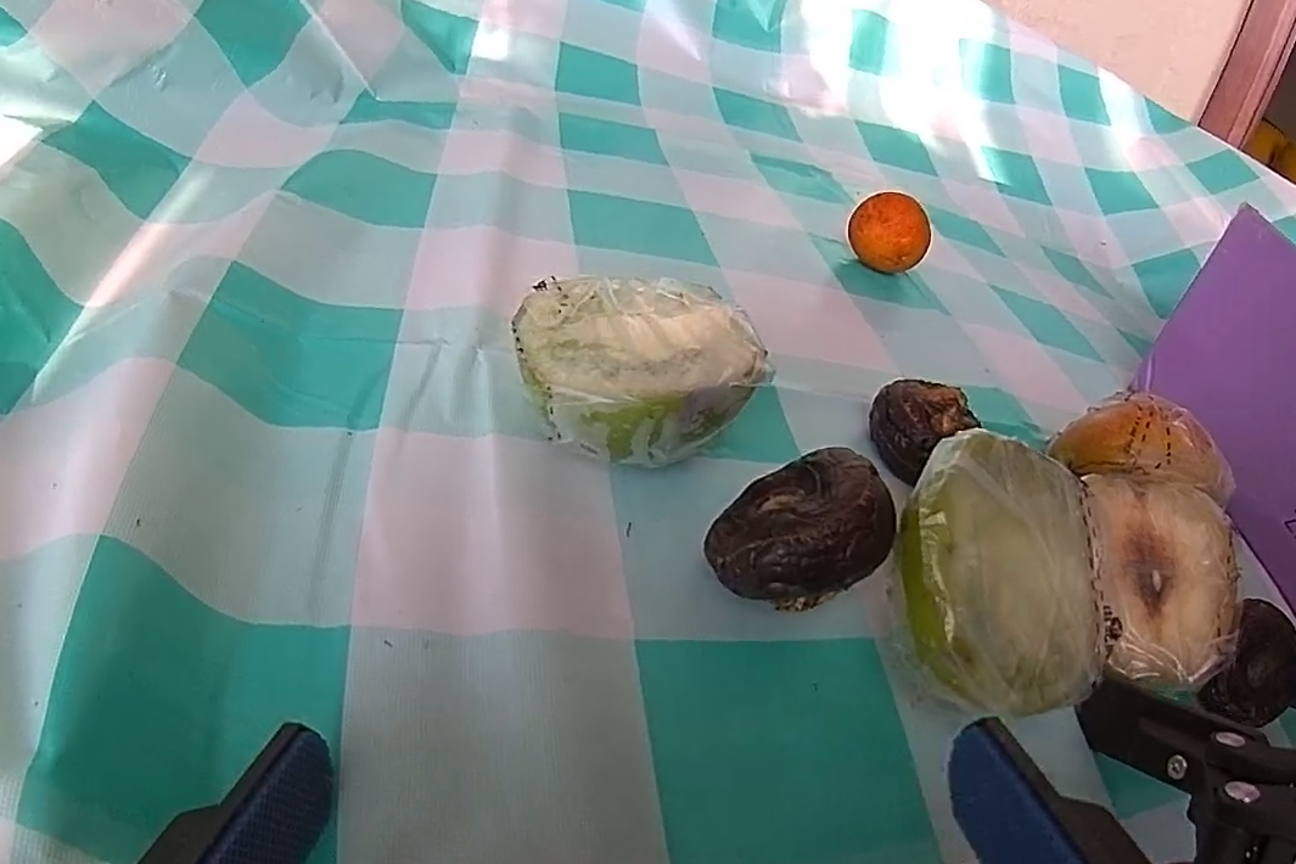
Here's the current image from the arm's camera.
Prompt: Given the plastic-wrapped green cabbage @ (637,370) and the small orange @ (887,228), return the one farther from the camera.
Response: the small orange

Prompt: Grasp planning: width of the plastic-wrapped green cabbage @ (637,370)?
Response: ~5.5 cm

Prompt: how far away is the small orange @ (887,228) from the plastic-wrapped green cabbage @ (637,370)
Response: ~20.3 cm

